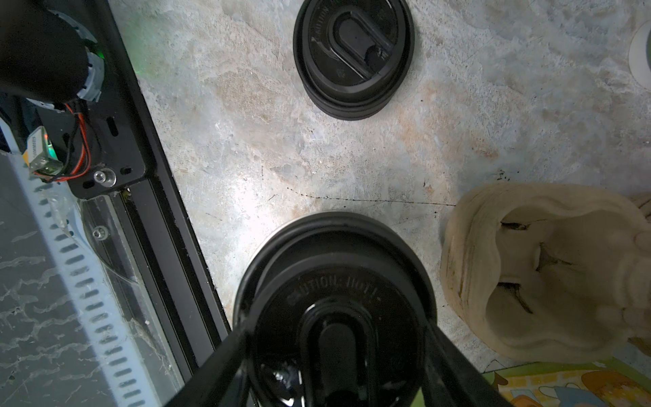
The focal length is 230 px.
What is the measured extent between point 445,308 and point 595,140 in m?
0.20

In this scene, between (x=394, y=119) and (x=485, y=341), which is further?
(x=394, y=119)

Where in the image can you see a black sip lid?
[334, 282]

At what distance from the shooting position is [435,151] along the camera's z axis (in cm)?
20.8

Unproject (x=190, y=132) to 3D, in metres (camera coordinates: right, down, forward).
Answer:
(-0.129, -0.057, 0.204)

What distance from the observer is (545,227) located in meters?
0.17

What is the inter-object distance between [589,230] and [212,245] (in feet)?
0.95

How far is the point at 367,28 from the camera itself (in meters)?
0.15

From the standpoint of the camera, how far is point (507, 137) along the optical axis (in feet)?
0.68

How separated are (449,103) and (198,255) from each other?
262mm

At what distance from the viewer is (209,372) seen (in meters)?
0.06

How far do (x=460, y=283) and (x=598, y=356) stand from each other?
9.1 centimetres

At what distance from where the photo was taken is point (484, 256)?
0.455 feet

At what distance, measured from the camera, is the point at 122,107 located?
19.0 centimetres

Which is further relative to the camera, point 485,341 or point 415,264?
point 485,341

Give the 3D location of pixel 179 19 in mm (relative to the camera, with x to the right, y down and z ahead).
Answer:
(-133, -144, 195)

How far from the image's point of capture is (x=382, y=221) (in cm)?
21.3
